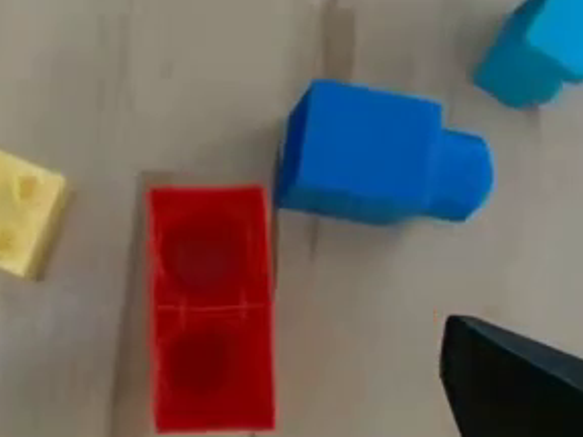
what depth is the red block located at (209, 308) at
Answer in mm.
168
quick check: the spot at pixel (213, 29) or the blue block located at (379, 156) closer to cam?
blue block located at (379, 156)
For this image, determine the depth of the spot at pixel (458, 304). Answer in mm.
222
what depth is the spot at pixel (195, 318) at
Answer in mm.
168
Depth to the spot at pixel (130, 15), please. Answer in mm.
216
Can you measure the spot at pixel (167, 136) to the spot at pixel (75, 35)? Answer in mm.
46
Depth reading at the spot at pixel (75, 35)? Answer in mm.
211
